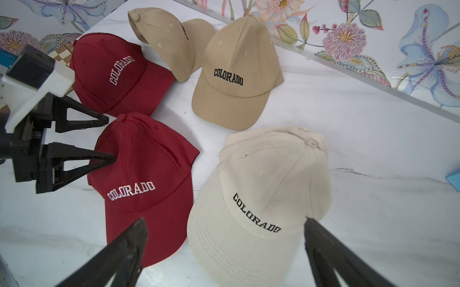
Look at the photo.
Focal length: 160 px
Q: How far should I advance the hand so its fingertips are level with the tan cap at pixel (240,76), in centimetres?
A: 29.5 centimetres
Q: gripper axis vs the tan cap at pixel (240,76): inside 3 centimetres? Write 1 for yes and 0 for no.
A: 0
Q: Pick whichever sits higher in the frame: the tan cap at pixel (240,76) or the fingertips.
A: the tan cap at pixel (240,76)
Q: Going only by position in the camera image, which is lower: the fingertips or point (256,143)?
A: the fingertips
